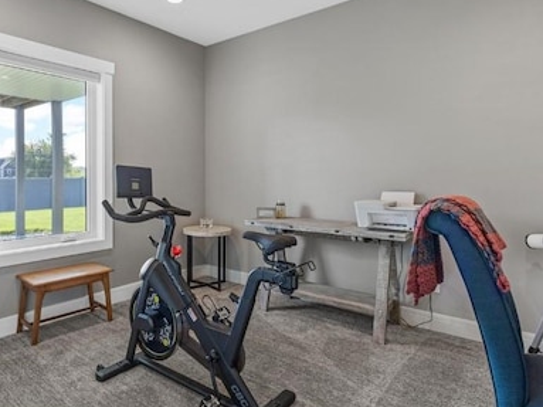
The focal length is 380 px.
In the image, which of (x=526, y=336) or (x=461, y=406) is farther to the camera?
(x=526, y=336)

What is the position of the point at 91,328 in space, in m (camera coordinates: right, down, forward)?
(-1.47, 1.00, 2.98)

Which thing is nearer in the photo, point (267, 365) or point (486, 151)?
point (267, 365)

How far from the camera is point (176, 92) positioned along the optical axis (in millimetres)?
4167

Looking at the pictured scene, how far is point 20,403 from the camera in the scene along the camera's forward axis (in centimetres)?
197

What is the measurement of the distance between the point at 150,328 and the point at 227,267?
7.72 ft

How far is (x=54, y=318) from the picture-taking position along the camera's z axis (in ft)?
9.68

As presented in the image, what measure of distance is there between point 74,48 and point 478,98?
335cm

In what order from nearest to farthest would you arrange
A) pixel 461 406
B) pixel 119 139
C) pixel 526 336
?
pixel 461 406
pixel 526 336
pixel 119 139

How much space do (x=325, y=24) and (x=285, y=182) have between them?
1595 mm

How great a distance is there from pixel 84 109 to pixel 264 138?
6.13 feet

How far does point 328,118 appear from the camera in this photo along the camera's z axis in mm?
3724

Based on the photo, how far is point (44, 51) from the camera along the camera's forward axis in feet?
9.39

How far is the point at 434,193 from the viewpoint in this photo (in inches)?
127

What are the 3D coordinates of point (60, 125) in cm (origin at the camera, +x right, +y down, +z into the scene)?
(-194, -72, 321)

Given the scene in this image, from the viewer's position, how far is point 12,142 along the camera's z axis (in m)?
2.85

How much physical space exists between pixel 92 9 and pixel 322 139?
8.20 feet

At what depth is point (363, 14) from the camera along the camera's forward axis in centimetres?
345

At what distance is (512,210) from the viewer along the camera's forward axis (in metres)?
2.97

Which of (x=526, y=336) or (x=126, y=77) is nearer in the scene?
(x=526, y=336)

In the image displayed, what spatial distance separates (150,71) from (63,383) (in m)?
2.99

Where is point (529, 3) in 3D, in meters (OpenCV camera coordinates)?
(1.79, -1.42, 2.83)

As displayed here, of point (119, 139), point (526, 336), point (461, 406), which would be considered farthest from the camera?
point (119, 139)
